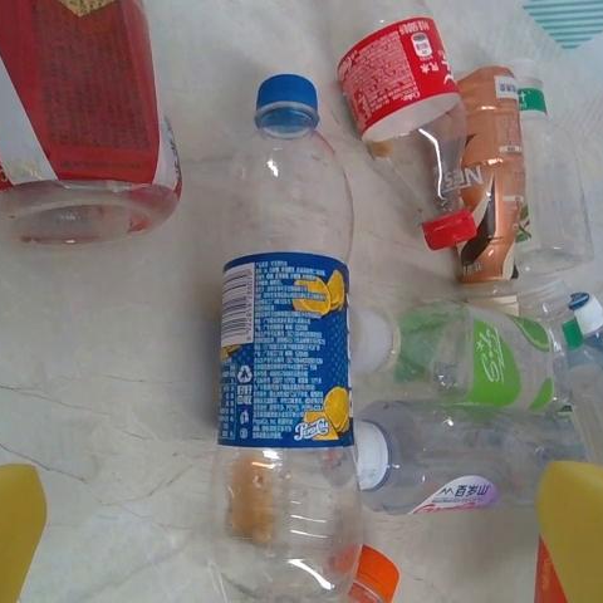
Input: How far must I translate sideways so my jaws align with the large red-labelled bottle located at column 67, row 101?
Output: 68 millimeters left
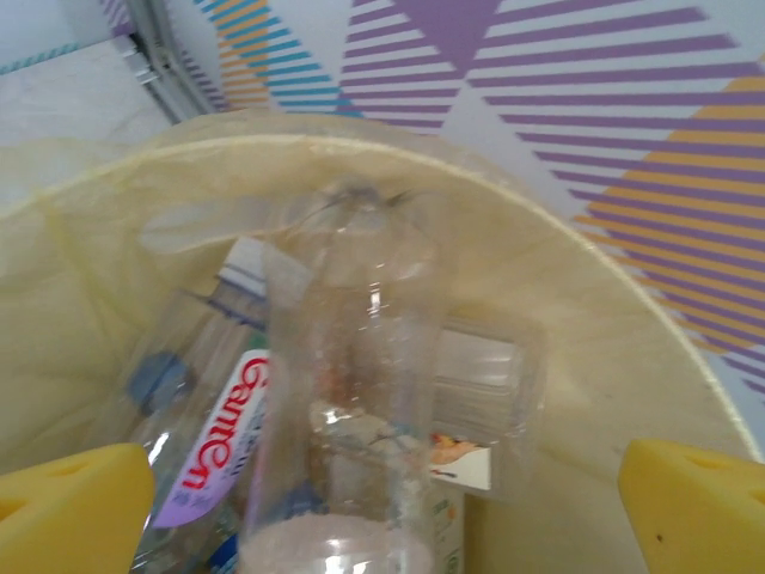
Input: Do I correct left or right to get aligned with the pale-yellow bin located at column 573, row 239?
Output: right
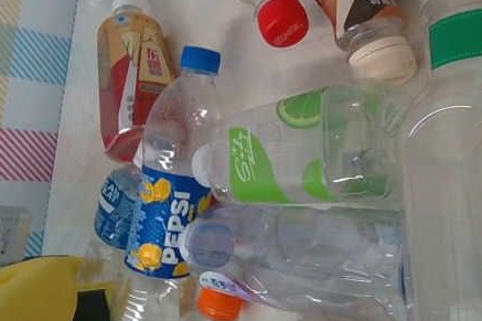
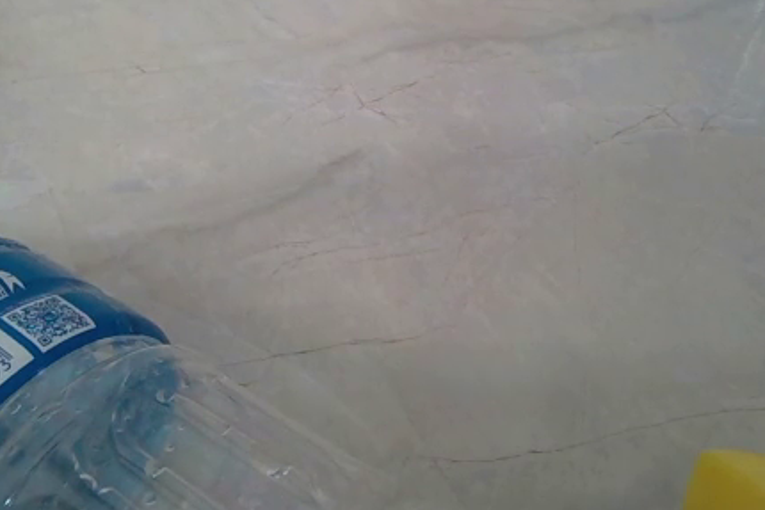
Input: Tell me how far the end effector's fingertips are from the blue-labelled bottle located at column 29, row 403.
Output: about 54 millimeters
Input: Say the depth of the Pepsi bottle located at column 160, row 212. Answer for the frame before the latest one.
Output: about 296 millimeters
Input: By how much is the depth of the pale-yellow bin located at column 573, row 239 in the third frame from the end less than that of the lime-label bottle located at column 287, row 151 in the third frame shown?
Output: 59 millimeters
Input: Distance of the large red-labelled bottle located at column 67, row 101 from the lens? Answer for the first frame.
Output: about 152 millimeters
